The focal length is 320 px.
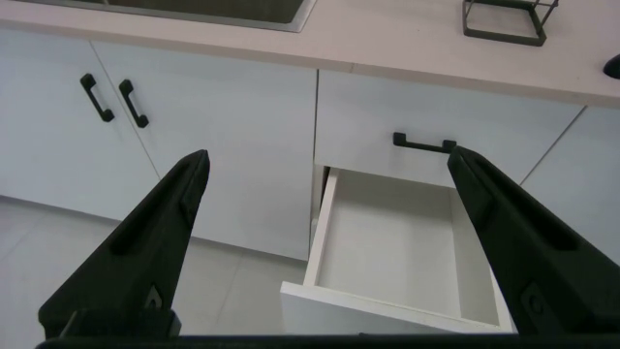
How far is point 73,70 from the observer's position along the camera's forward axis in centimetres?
59.6

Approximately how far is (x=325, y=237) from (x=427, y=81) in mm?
313

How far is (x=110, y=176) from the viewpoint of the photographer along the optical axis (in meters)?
0.851

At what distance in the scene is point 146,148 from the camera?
2.376 feet

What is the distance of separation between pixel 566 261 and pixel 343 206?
27.76 inches

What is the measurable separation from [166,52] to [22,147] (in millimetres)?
643

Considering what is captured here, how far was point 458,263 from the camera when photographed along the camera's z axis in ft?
2.247

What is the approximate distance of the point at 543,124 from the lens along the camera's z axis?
470 mm

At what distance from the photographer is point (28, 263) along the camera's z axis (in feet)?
3.513

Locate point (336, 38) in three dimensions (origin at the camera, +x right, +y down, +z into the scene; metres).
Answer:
(0.043, -0.218, 0.496)

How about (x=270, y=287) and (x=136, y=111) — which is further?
(x=270, y=287)

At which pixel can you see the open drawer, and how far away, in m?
[388, 241], 0.724 m

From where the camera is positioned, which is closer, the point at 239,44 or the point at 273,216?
the point at 239,44

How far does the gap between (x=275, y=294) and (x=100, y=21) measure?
0.814 m

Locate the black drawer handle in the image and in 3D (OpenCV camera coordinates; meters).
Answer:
(424,145), at (0.190, -0.053, 0.523)

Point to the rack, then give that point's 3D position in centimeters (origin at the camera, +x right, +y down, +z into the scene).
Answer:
(509, 22), at (34.6, -26.8, 54.5)

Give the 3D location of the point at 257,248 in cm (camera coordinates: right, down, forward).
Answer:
(-15.8, 21.5, 96.2)

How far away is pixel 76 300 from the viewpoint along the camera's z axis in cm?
6.6

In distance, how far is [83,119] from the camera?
0.698 m
